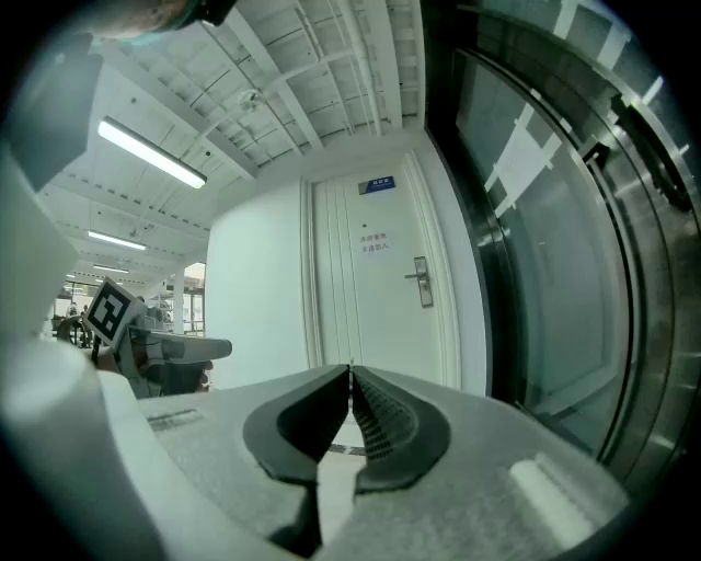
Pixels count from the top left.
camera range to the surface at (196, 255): 281 cm
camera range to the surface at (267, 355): 123 cm
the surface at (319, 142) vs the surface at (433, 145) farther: the surface at (319, 142)
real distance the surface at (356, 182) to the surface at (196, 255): 374 cm
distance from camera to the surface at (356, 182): 128 cm
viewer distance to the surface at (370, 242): 118 cm
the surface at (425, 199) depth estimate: 105 cm
